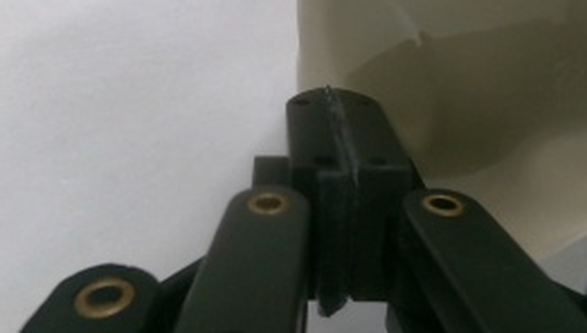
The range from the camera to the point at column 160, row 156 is 14.6 cm.
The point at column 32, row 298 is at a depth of 12.8 cm.
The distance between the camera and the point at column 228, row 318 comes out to 5.8 cm.
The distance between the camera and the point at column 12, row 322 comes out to 12.5 cm.
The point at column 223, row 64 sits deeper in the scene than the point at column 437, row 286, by 9.3 cm.
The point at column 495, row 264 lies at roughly 6.7 cm from the camera.
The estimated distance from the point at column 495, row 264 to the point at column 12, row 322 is 11.9 cm.
